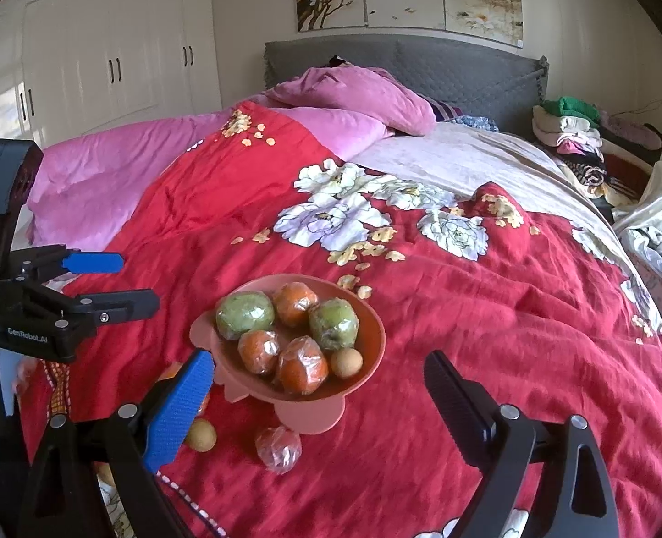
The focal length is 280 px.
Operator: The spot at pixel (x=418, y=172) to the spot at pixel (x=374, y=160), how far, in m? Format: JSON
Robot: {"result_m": 0.122}
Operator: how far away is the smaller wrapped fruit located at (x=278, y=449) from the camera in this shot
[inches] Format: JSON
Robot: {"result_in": 5.8}
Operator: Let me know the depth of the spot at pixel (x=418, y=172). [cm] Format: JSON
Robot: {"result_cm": 61.1}
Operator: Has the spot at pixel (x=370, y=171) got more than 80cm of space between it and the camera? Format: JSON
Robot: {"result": false}
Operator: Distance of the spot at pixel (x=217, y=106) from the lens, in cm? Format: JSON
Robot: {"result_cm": 238.5}
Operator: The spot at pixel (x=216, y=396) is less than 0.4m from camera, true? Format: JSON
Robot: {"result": true}
